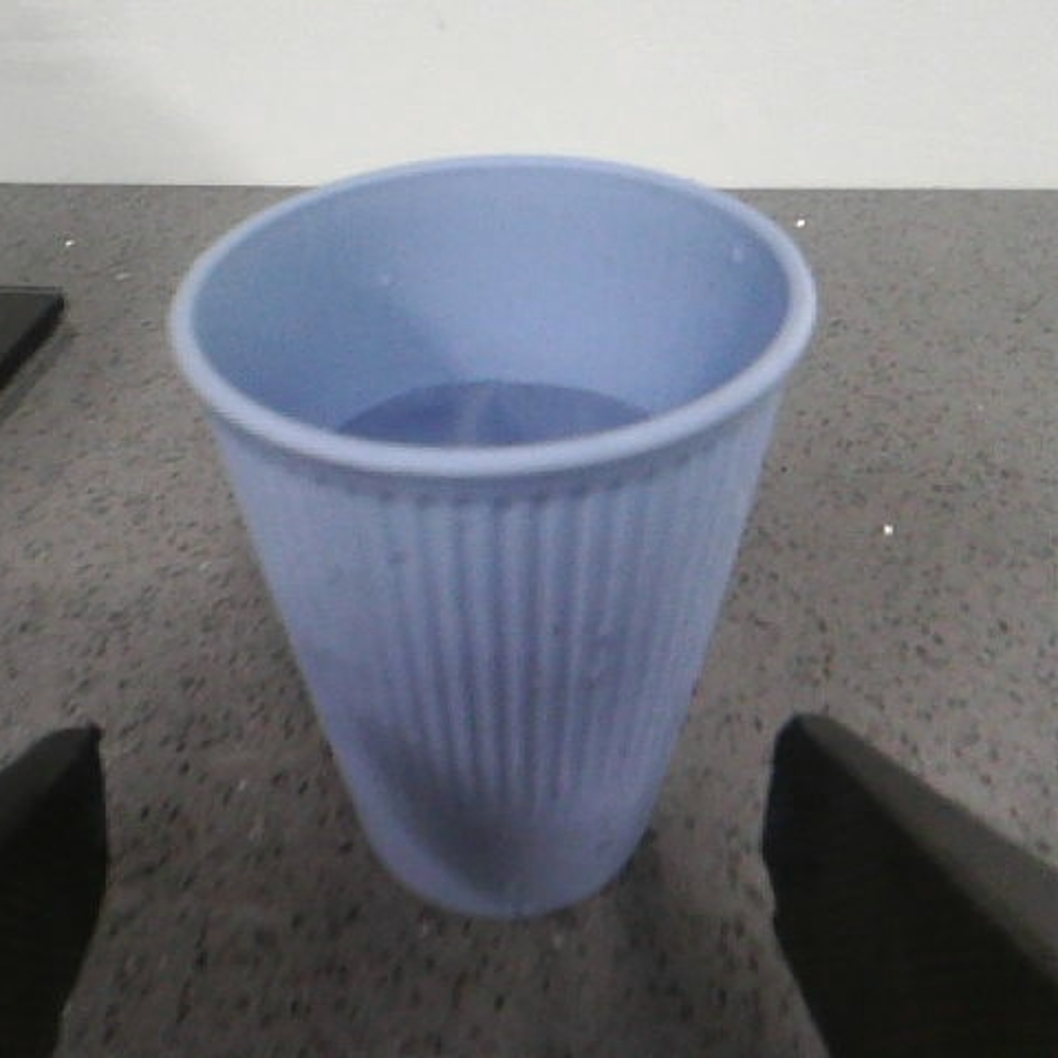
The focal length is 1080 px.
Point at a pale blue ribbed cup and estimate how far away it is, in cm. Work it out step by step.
Location: (552, 342)
Endpoints: (343, 773), (544, 159)
Span in the image = √((544 − 343)² + (773 − 159)²) = 646 px
Real span ≈ 10.4 cm
Distance = focal length × real span ÷ span in the image = 1080 × 10.4 ÷ 646 = 17.4 cm
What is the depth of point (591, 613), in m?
0.131
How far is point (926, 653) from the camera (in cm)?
22.9
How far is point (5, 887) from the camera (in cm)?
8.9
